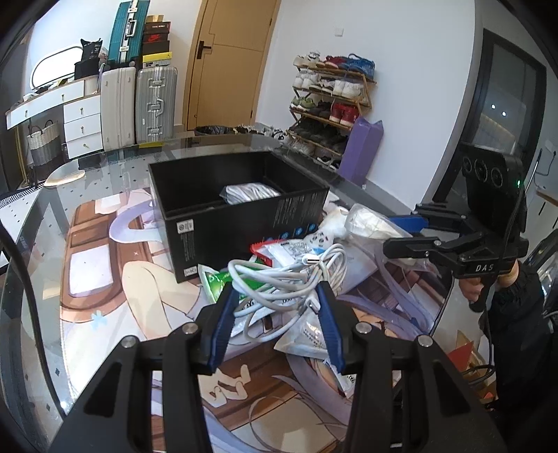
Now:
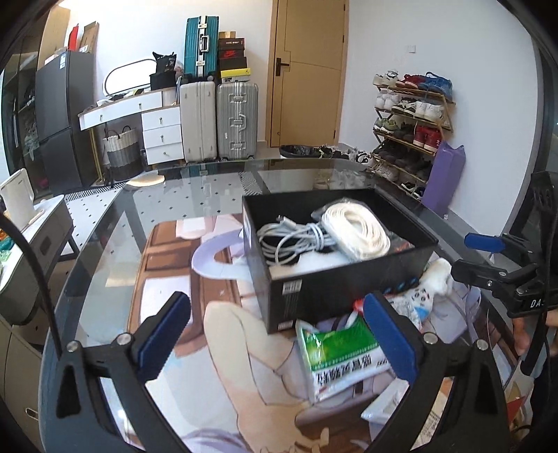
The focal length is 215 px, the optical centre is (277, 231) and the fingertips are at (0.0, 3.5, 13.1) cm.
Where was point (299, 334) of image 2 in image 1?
[202, 277]
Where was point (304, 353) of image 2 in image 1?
[209, 292]
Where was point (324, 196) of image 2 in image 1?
[221, 159]
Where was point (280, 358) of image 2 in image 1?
[190, 303]
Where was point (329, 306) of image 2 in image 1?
[227, 250]
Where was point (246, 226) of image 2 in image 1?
[152, 191]
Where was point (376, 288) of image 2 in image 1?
[271, 232]
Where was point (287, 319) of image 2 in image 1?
[190, 264]
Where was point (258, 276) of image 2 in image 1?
[164, 232]
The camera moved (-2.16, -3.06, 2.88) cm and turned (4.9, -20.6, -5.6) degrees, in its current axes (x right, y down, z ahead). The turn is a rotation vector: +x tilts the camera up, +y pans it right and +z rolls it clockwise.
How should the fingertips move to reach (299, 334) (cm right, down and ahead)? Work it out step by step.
Same point in image 1: (202, 277)
Lens distortion: too large to triangulate
Estimated depth ~ 15.7 cm
Right of the camera ~ 1.7 cm
Down from the camera ~ 8.2 cm
Offset = (right, down, depth) - fingertips = (1.7, 8.2, 15.7) - (0.0, 3.5, 13.1) = (1.7, 4.7, 2.6) cm
Is that point where the fingertips would close? no
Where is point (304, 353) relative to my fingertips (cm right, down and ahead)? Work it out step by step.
Same point in image 1: (209, 292)
Lens distortion: too large to triangulate
Estimated depth ~ 14.7 cm
Right of the camera ~ 2.1 cm
Down from the camera ~ 9.5 cm
Offset = (right, down, depth) - fingertips = (2.1, 9.5, 14.7) - (0.0, 3.5, 13.1) = (2.1, 6.0, 1.6) cm
Is that point where the fingertips would close? no
